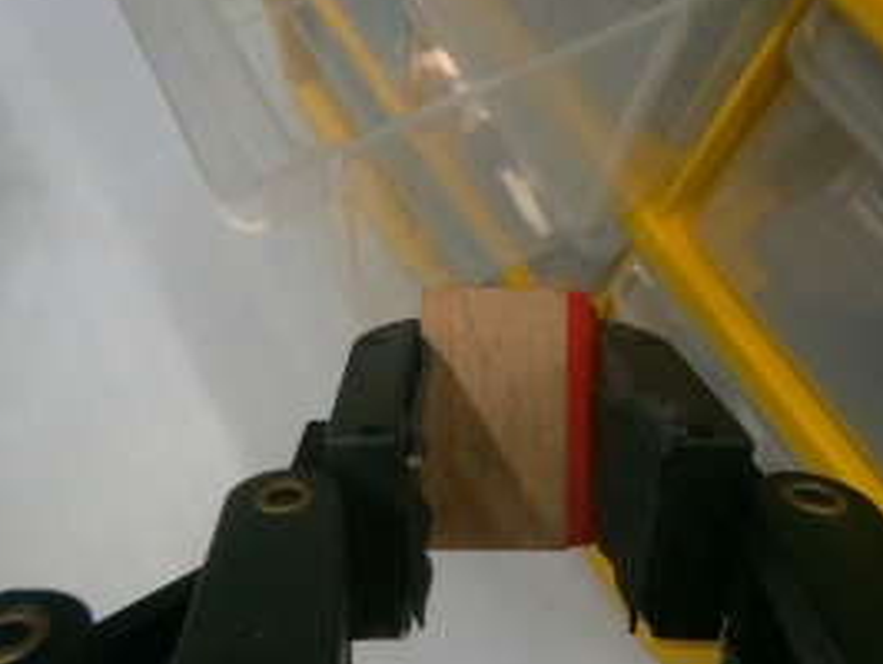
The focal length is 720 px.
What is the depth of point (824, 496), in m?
0.07
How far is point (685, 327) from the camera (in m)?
0.20
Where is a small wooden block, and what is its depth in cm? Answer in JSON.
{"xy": [506, 489], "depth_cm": 9.5}
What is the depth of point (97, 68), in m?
0.46
